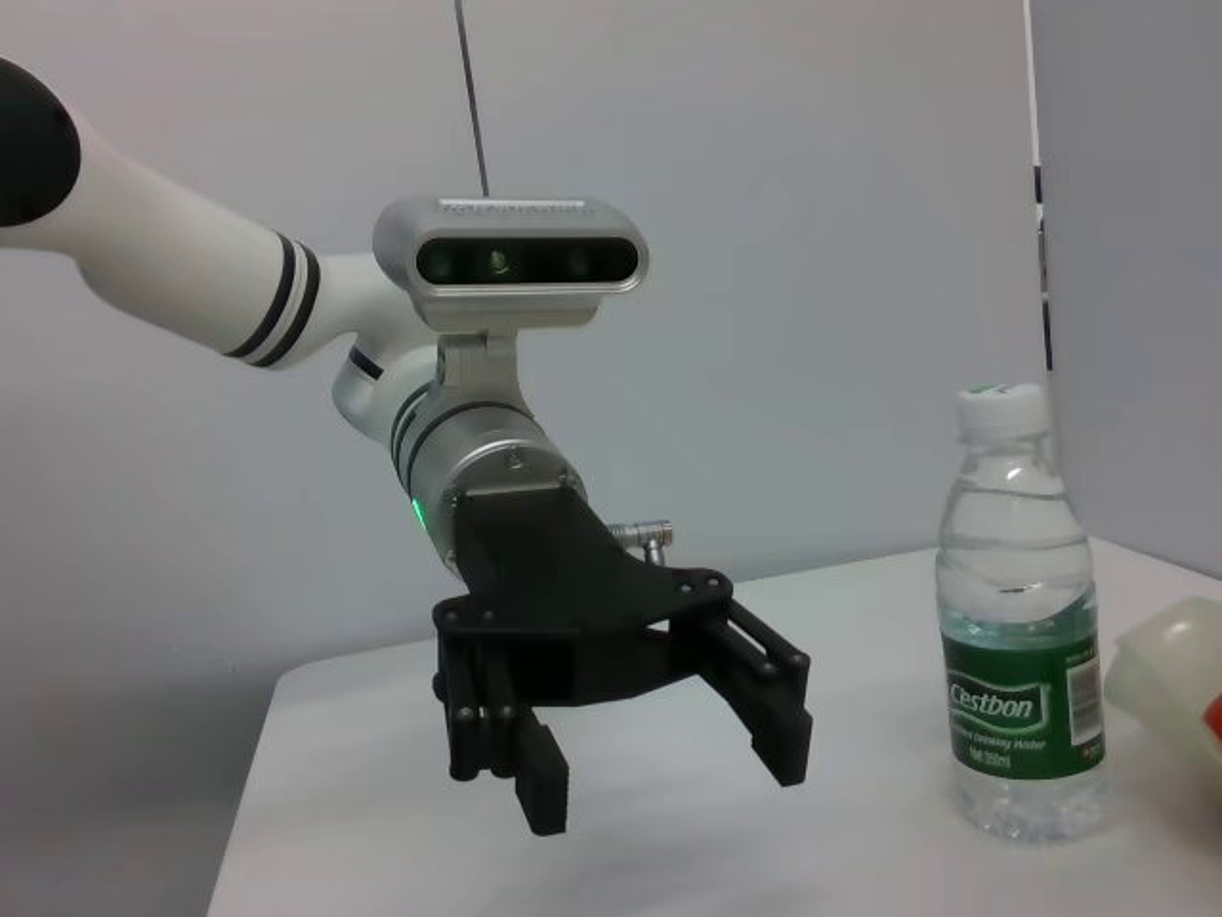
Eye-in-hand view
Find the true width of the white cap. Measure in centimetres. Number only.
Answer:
2.1
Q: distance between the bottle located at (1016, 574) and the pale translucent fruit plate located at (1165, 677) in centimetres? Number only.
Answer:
12.3
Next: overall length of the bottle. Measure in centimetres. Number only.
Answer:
17.9
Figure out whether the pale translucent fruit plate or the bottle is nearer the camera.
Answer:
bottle
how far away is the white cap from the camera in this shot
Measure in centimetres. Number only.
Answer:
44.1
